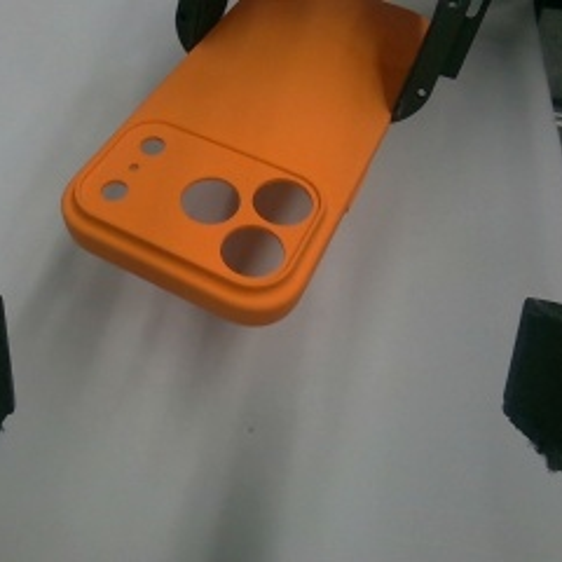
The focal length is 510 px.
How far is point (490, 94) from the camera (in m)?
0.28
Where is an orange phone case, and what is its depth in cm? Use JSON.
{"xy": [244, 176], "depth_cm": 14.8}
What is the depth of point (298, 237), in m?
0.14
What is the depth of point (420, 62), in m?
0.16
